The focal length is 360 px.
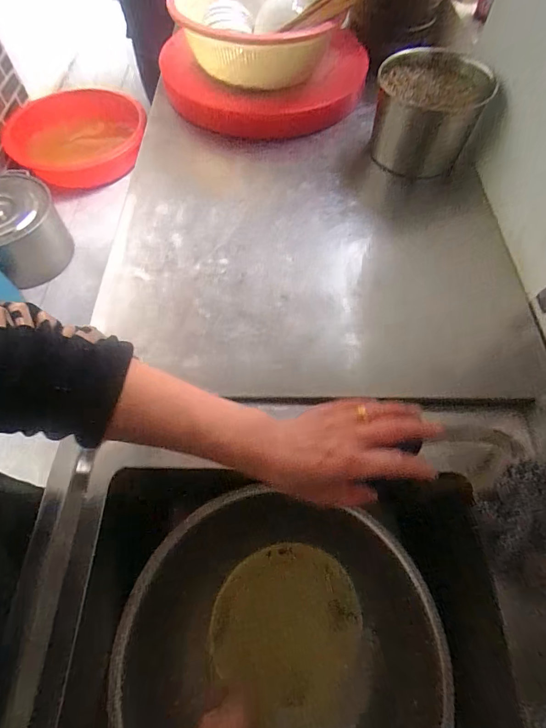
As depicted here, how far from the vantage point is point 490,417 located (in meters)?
0.437

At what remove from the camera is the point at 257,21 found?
2.144 ft

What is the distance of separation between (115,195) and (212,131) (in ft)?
4.001

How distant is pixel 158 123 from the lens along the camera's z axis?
26.87 inches

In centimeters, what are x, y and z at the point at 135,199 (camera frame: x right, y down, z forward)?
(-23.2, -27.6, 60.6)

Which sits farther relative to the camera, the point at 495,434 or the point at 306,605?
the point at 306,605

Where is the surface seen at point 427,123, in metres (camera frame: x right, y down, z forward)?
(0.244, -0.381, 0.570)

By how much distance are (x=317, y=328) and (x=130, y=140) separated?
1.889 m

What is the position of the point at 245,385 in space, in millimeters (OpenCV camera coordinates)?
(-34, 26, 442)

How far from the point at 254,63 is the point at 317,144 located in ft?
0.519

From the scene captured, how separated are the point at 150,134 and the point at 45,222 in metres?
1.029

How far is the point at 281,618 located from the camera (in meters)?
0.481

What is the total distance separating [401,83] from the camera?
0.556 meters

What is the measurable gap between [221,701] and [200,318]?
46.0 centimetres

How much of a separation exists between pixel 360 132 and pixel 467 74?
6.97 inches

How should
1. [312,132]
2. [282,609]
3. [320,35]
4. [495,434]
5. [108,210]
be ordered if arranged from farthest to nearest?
[108,210]
[312,132]
[320,35]
[282,609]
[495,434]

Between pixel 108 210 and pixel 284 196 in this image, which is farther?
pixel 108 210

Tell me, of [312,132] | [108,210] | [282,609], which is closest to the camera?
[282,609]

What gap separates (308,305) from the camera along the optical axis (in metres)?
0.492

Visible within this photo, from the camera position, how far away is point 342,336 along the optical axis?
1.535 feet

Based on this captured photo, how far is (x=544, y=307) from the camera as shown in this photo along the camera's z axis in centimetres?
46.4

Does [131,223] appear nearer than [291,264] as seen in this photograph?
No

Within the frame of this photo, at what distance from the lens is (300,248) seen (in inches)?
21.34
